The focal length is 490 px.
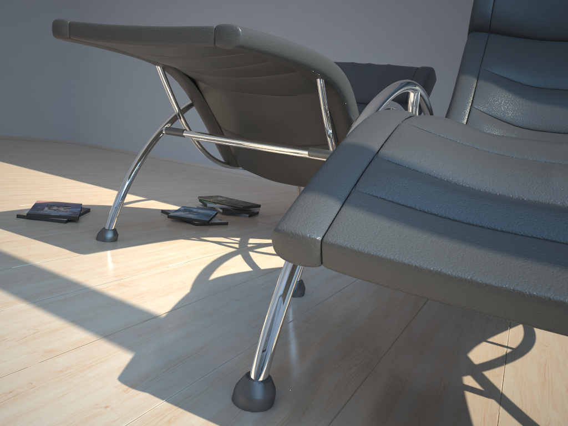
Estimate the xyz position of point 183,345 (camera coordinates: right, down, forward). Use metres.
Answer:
(-0.21, 0.28, 1.03)

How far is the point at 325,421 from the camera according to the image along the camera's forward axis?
823 mm

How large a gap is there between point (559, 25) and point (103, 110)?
17.8ft

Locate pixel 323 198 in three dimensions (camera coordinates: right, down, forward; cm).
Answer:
(5, -2, 66)

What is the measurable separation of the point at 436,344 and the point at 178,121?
488cm

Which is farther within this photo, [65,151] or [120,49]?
[65,151]

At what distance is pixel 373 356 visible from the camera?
3.64 feet

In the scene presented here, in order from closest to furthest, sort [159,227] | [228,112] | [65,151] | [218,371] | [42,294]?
[218,371], [42,294], [228,112], [159,227], [65,151]

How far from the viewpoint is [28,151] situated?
4658 mm

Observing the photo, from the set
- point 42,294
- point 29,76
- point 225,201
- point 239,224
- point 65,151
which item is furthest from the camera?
point 29,76

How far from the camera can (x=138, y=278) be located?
142 cm

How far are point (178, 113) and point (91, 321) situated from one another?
3.43 feet

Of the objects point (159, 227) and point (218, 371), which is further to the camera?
point (159, 227)

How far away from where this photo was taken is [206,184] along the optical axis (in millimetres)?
3929

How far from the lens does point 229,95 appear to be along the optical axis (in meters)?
1.82

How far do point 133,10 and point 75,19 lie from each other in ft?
3.06

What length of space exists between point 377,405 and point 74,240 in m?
1.26

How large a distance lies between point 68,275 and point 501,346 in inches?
46.5

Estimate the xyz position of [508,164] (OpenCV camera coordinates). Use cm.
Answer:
(36, -8, 79)

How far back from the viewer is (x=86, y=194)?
8.90 feet

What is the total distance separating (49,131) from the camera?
6159mm

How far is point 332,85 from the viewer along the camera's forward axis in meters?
1.56

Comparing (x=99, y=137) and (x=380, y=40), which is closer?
(x=380, y=40)
